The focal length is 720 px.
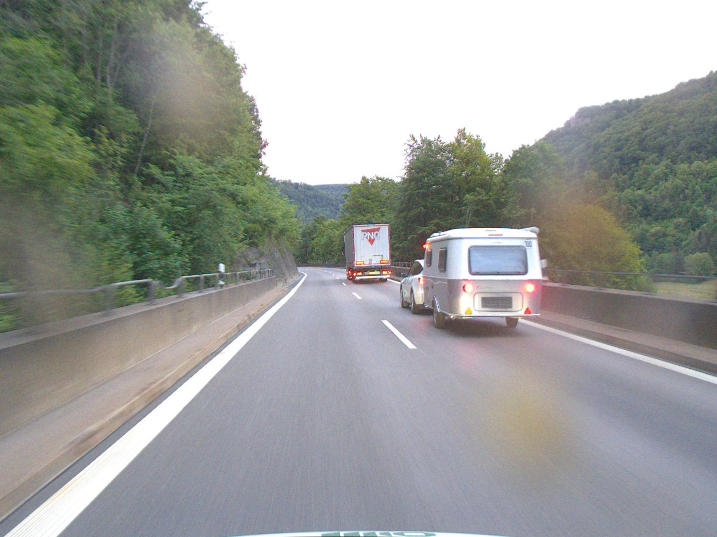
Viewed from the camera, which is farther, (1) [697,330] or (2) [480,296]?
(2) [480,296]

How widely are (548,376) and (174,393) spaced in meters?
5.02

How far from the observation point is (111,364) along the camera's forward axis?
28.9ft

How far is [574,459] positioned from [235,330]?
35.8 ft

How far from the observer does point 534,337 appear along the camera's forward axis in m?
14.9

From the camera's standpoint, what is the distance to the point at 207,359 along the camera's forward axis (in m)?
11.7

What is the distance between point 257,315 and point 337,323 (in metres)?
3.60

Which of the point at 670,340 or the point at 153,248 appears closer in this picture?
the point at 670,340

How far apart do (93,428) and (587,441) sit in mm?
4278

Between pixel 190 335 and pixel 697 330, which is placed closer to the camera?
pixel 697 330

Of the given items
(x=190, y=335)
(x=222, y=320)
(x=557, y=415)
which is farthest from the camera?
(x=222, y=320)

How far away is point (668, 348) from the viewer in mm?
11936

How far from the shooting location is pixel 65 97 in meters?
33.3

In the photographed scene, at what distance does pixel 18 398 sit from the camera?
5.98m

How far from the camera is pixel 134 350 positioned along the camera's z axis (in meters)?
9.94

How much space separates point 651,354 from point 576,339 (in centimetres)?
227

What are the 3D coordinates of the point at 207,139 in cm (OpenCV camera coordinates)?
(-954, -778, 4546)

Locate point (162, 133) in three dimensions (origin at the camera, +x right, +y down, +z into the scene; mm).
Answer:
(-13182, -8670, 48434)

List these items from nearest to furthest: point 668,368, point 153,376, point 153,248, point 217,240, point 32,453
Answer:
point 32,453, point 153,376, point 668,368, point 153,248, point 217,240

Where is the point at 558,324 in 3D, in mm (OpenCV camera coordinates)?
(4743, 1273, 17320)

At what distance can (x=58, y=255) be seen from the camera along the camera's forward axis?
25.7 m

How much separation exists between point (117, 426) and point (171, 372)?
2.59 m

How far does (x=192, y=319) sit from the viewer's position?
47.5 feet
